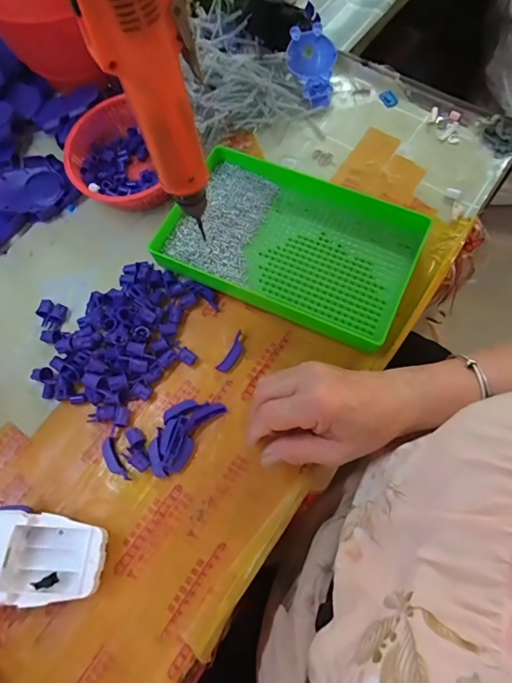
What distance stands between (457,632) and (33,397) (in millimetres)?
378

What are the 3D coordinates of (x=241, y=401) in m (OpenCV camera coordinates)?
(-0.013, 0.055, 0.402)

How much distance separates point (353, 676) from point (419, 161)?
0.480 m

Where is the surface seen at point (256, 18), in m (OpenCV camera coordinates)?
(0.000, -0.392, 0.511)

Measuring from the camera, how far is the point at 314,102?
0.513 m

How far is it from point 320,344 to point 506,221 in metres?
1.142

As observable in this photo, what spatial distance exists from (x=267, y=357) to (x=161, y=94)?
0.246 m

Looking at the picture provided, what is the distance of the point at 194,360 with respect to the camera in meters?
0.411

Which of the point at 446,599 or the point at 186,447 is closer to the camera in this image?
the point at 446,599

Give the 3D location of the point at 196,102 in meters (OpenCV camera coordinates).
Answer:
(-0.069, -0.279, 0.496)

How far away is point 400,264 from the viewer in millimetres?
429

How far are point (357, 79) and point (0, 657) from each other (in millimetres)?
679

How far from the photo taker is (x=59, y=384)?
0.410 metres

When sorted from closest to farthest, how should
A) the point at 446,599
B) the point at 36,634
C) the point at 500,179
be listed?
the point at 446,599 < the point at 36,634 < the point at 500,179

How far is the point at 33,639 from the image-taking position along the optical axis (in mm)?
350

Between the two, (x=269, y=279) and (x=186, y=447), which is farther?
(x=269, y=279)

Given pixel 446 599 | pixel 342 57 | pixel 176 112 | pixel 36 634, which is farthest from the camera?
pixel 342 57

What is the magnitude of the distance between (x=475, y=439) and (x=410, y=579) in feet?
0.281

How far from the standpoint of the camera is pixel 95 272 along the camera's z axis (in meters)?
0.461

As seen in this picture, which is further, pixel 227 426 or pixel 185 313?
pixel 185 313

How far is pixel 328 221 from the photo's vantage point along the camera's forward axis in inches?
17.67

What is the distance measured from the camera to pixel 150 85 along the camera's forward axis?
219 mm

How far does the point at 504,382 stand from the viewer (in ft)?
1.112
